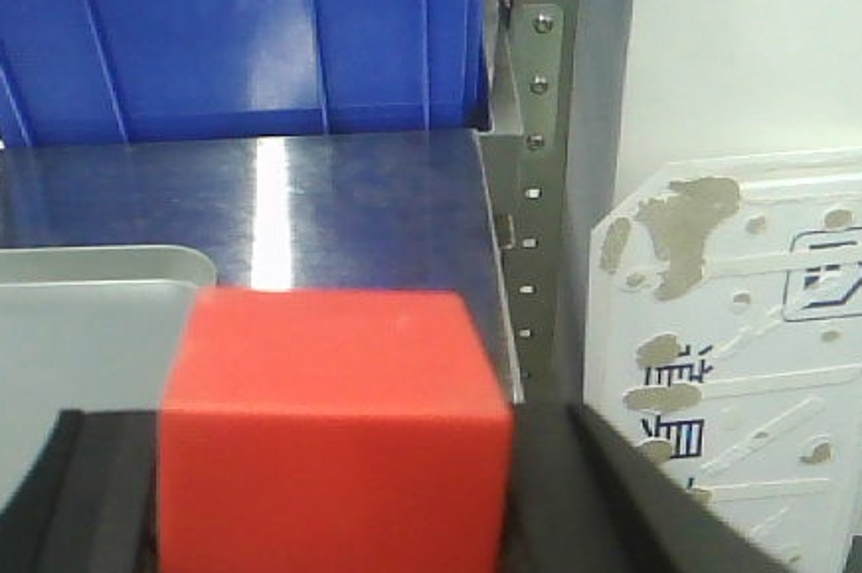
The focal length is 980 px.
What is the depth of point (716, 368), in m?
0.90
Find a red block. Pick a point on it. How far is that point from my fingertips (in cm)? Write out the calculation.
Where the fingertips would meet: at (324, 451), depth ≈ 12.0 cm
Red block: at (337, 419), depth ≈ 8.5 cm
Forward = object depth - fingertip depth = 8.5 - 12.0 = -3.5 cm
Right of the fingertips ≈ 0.1 cm
Down from the fingertips ≈ -1.1 cm
Distance = sqrt(forward^2 + right^2 + down^2) = sqrt((-3.5)^2 + 0.1^2 + (-1.1)^2) = 3.7 cm
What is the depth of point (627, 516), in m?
0.09
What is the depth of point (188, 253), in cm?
48.7
